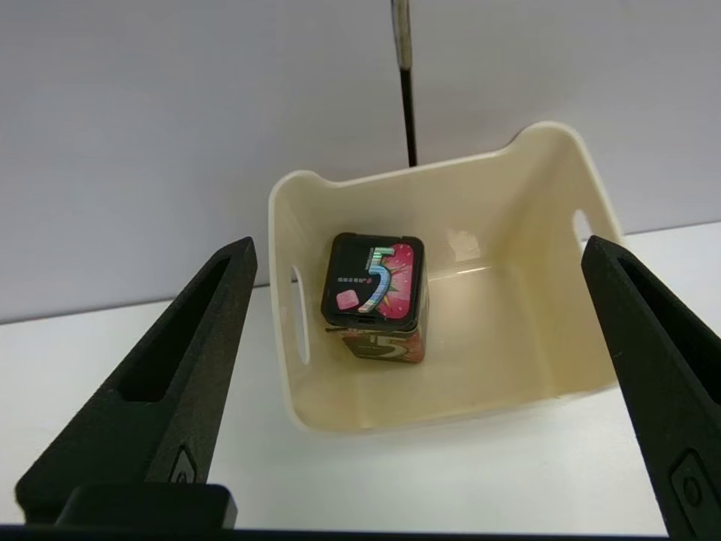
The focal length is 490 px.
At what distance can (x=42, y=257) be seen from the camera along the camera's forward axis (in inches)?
10.31

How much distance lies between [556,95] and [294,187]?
0.351ft

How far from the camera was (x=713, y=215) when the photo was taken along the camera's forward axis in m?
0.279

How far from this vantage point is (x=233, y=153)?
199mm

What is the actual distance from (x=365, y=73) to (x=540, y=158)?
8.3cm

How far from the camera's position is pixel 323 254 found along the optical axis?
23.9cm

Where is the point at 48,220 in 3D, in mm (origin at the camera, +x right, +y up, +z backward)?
(-147, 24, -232)

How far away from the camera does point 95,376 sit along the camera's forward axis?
0.310 metres

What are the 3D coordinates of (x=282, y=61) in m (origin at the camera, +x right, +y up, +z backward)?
(-0.025, 0.068, -0.161)

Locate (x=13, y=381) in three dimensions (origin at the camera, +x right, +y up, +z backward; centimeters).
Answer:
(-22.3, -7.1, -31.6)

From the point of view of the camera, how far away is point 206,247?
0.874ft

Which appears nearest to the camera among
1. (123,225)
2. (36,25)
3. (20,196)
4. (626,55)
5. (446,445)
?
(36,25)

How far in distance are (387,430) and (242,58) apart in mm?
191

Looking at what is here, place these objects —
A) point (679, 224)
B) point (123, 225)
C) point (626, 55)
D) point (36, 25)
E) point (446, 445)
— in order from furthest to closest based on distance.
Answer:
1. point (679, 224)
2. point (446, 445)
3. point (123, 225)
4. point (626, 55)
5. point (36, 25)

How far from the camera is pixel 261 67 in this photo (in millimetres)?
162

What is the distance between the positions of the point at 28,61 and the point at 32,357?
0.233m

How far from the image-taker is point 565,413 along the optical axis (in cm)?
26.0

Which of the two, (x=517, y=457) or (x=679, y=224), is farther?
(x=679, y=224)

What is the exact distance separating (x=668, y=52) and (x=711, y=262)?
0.540ft

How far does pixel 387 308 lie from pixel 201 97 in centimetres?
10.8

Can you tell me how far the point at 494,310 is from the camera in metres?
0.283

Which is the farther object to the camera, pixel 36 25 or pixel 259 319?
pixel 259 319

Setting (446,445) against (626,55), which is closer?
(626,55)
